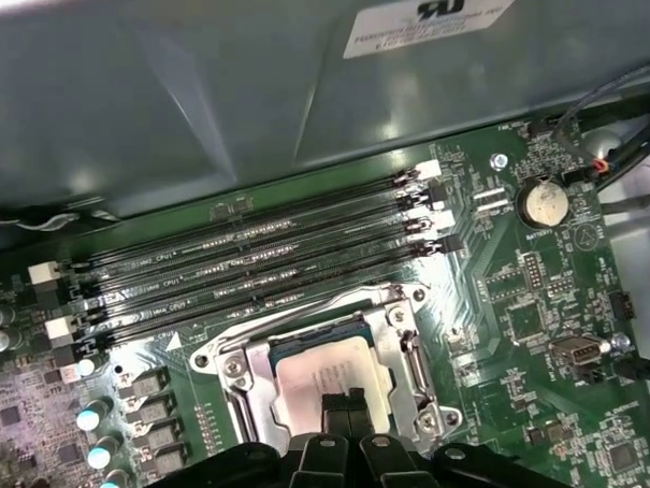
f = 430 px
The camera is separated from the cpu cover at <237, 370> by 17 centimeters.
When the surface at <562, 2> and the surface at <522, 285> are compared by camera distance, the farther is the surface at <522, 285>.
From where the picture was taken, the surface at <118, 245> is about 17 centimeters away.
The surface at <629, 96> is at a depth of 22 centimeters.
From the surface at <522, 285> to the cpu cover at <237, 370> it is 13 centimeters.
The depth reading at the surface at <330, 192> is 18 centimeters.
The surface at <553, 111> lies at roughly 19 centimeters from the camera.
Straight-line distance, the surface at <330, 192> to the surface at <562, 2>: 11 centimeters.
